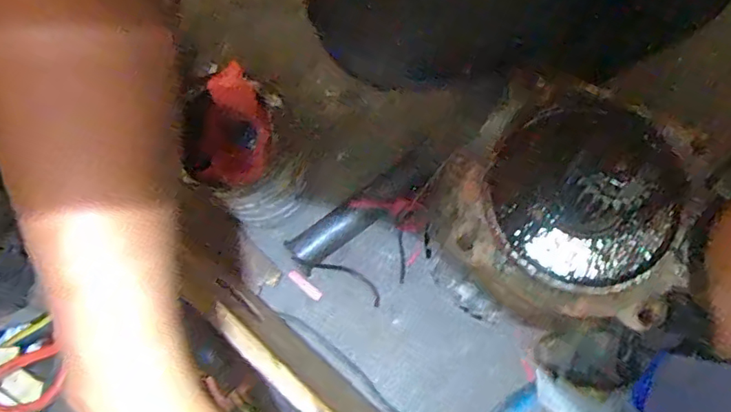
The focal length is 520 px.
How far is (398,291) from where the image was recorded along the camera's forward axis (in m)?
0.628

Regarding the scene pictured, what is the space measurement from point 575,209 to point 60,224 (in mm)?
296

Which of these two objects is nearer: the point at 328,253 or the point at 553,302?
the point at 553,302

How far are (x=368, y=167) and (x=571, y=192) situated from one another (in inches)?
13.21

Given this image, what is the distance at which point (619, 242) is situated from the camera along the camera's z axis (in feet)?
1.089

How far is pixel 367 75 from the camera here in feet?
1.352

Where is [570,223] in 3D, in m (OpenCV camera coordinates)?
(0.134, 0.011, 0.341)

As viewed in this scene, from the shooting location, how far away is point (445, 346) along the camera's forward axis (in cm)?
61.3

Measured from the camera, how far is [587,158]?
0.345 metres

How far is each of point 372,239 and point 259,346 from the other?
0.833 ft

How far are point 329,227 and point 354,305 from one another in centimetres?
9.9

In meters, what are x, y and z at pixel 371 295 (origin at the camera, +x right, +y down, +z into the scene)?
(0.007, 0.107, 0.629)

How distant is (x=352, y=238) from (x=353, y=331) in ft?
0.364

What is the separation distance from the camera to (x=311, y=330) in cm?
62.6

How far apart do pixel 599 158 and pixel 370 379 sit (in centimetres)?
38.1

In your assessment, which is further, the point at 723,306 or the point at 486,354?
the point at 486,354

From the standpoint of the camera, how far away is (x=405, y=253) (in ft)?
2.082

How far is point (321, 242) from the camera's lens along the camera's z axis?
2.011ft

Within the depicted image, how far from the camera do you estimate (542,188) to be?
34.5 cm

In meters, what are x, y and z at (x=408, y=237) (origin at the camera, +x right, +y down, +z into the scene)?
(0.053, 0.038, 0.638)

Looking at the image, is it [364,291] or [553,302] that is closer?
[553,302]
